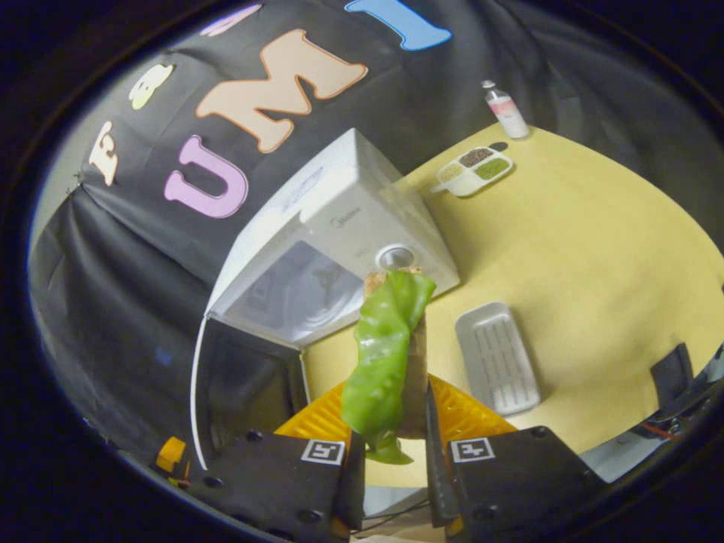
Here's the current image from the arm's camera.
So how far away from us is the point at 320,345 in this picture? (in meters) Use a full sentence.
The point at 320,345 is at a depth of 0.506 m.

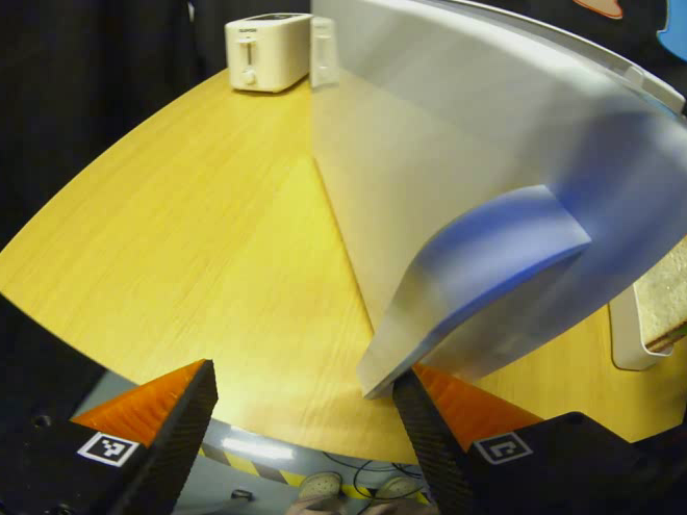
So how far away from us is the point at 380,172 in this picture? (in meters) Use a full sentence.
The point at 380,172 is at a depth of 0.191 m.

